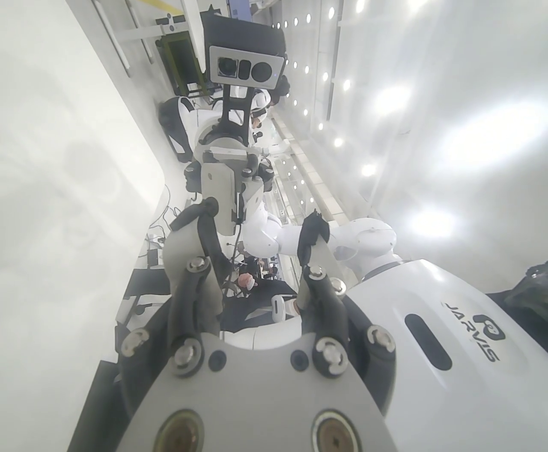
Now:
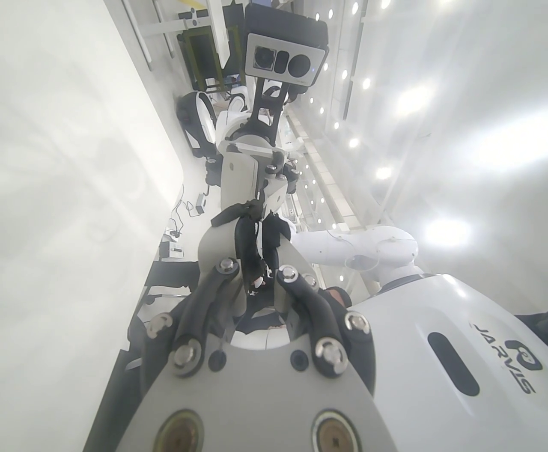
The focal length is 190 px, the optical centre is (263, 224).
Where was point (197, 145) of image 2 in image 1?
[181, 150]
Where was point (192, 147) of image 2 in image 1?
[176, 153]
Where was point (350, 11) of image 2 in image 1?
[327, 16]
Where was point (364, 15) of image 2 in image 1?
[340, 19]
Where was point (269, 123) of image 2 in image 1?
[241, 123]
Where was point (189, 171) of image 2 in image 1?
[174, 176]
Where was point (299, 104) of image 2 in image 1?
[284, 107]
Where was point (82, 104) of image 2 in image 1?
[52, 110]
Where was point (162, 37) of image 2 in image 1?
[139, 43]
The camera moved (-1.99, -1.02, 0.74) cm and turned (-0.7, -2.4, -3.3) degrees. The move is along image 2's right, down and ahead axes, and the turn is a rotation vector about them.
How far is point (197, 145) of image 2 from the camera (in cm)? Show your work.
Same point in image 1: (181, 150)
Lens distortion: small
With the camera's turn undone = (181, 150) rotated by (0.7, 2.4, 3.3) degrees = (194, 144)
Shift in x = 194 - 197 = -3 px, too small to triangulate
Depth ≈ 244.5 cm
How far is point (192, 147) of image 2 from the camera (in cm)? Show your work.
Same point in image 1: (176, 153)
Lens distortion: small
With the camera's turn undone = (176, 153) rotated by (0.7, 2.4, 3.3) degrees = (189, 147)
Shift in x = 189 - 192 = -3 px, too small to triangulate
Depth ≈ 246.5 cm
